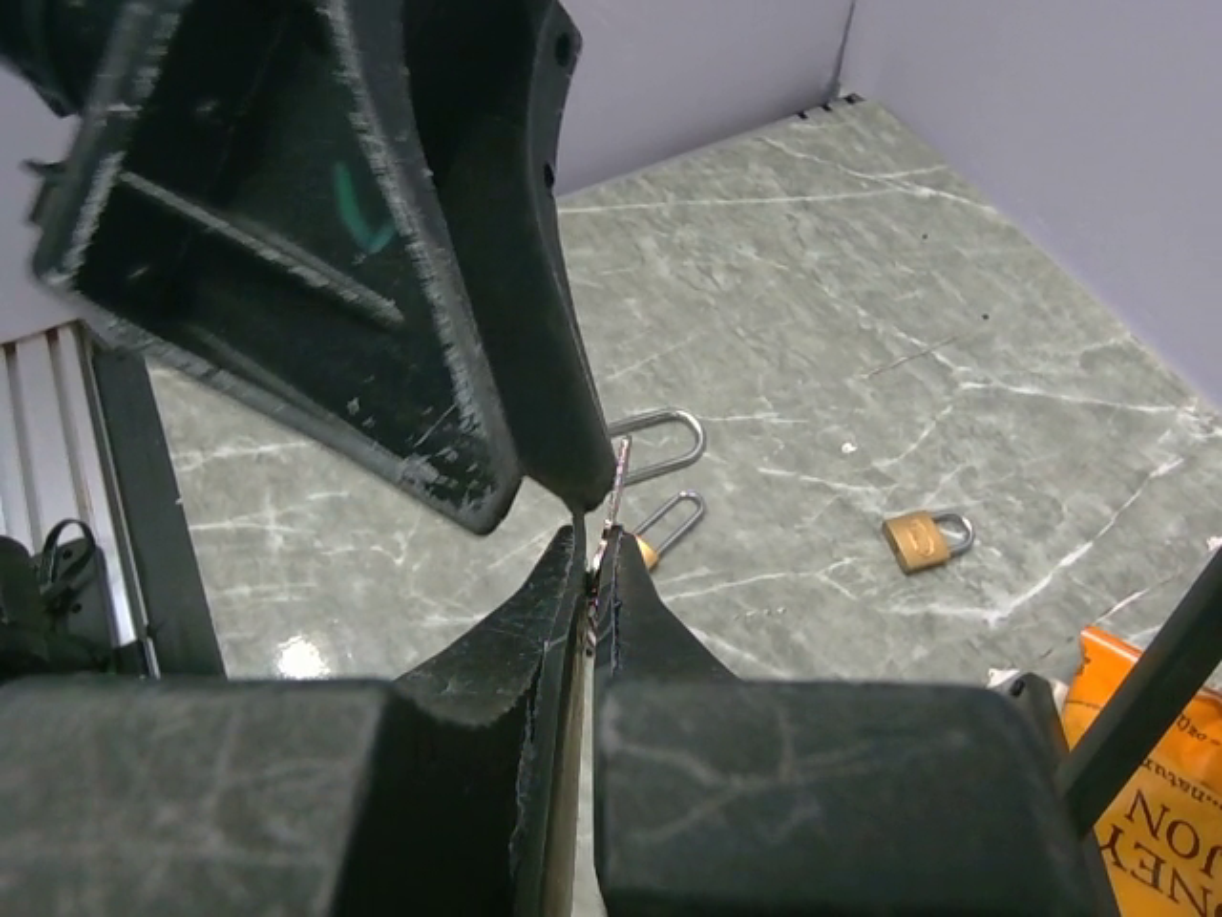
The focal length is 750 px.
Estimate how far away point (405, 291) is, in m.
0.123
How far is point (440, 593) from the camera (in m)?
0.478
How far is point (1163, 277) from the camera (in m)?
0.568
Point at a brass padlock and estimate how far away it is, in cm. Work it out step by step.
Pixel: (919, 543)
Endpoints: (922, 510), (940, 565)
Apparent span = sqrt((940 - 922)**2 + (565 - 510)**2) = 58 px
Physical span ~ 3.7 cm
Depth = focal length * physical span / apparent span = 750 * 3.7 / 58 = 47.8 cm
